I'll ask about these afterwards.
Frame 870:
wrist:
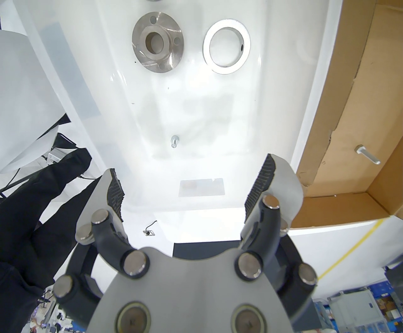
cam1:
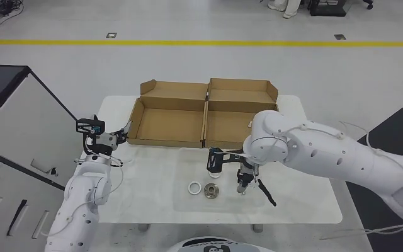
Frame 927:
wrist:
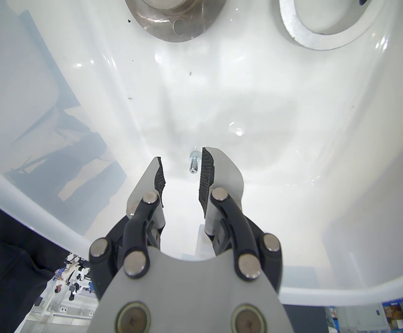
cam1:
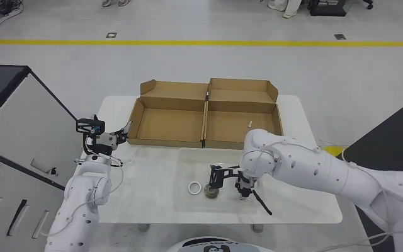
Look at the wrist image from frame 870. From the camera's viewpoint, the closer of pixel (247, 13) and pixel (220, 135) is pixel (247, 13).
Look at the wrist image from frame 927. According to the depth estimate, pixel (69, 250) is 8.5 centimetres from the camera.
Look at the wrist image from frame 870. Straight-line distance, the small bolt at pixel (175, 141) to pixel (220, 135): 6.9 centimetres.
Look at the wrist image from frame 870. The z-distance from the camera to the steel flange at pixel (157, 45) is 15.1 centimetres.
